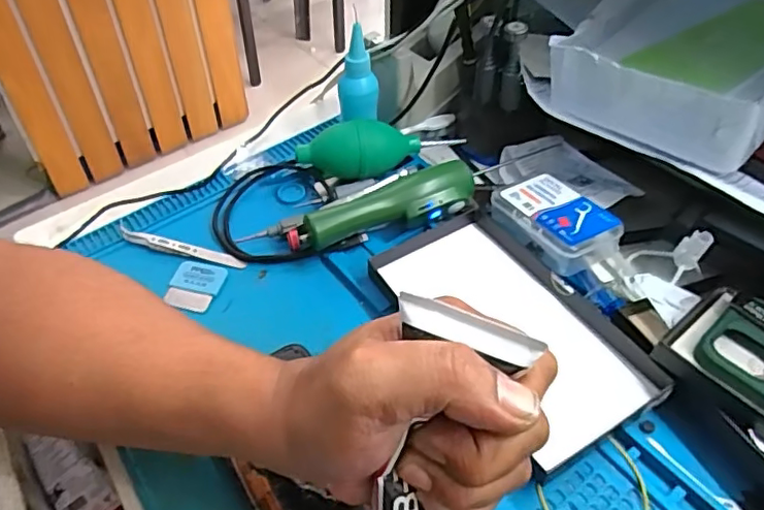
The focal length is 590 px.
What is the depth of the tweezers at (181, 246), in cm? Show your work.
Edge pixels: (118, 233), (246, 266)
True span across the view ~ 10.5 cm
Span in pixels = sqrt((246 - 118)**2 + (266 - 233)**2) = 132 px
Distance = focal length * true span / span in pixels = 590 * 10.5 / 132 = 46.9 cm
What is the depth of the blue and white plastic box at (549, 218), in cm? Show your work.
Edge pixels: (516, 183), (602, 259)
True span across the view ~ 8.4 cm
Span in pixels = sqrt((602 - 516)**2 + (259 - 183)**2) = 115 px
Distance = focal length * true span / span in pixels = 590 * 8.4 / 115 = 43.1 cm
